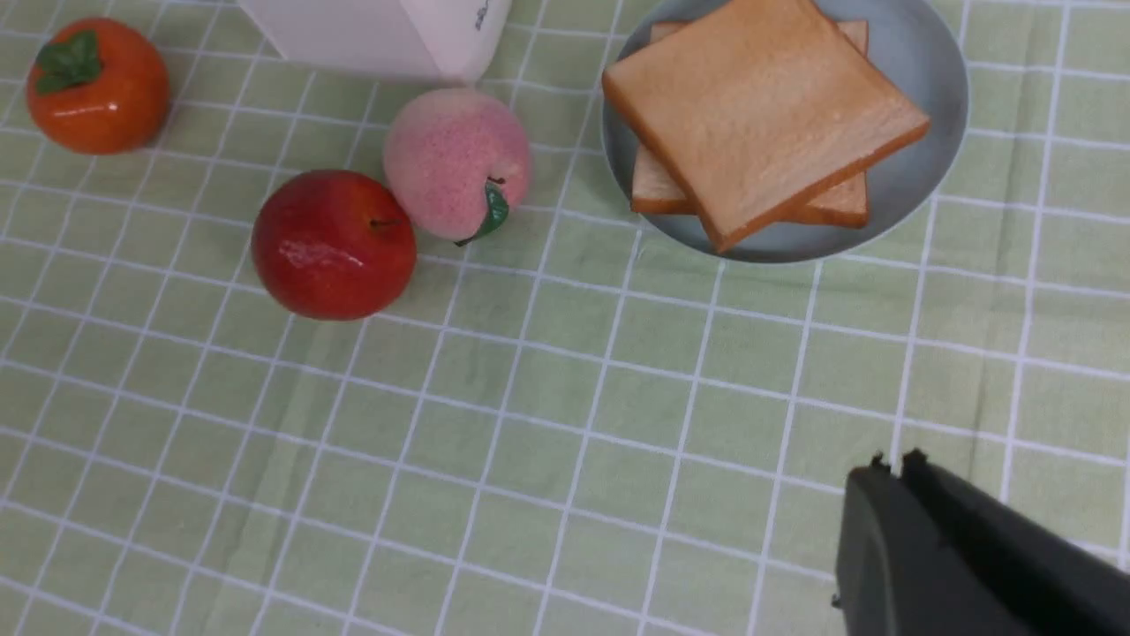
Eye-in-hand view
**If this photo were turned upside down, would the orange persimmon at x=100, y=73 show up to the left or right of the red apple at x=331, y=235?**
right

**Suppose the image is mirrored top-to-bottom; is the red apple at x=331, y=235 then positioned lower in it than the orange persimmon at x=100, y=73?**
no

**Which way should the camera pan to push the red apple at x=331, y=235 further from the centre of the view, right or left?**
right

